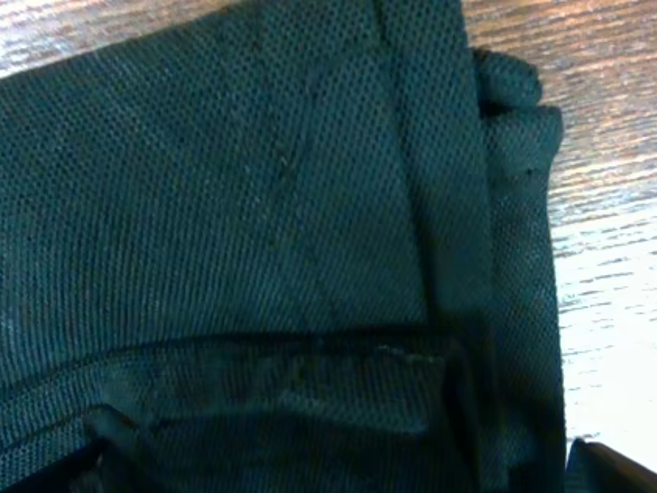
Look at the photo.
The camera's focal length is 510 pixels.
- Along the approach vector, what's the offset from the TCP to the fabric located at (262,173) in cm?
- 0.9 centimeters.
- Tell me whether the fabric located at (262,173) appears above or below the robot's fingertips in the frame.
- In the frame, the fabric located at (262,173) is above the robot's fingertips.
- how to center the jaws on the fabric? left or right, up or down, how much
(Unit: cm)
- Adjust 1.4 centimeters left and 5.3 centimeters up.
